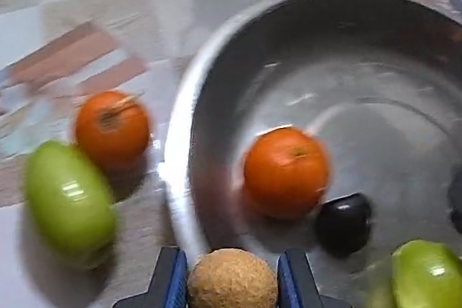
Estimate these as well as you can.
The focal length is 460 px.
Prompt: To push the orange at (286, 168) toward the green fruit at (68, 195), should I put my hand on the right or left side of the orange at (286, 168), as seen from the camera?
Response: Right.

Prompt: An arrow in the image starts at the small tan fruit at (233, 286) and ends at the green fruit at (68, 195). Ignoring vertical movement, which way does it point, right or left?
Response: Left.

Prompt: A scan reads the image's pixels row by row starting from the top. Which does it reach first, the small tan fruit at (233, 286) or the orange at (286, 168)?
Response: The orange.

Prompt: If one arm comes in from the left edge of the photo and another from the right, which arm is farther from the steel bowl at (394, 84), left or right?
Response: Left.

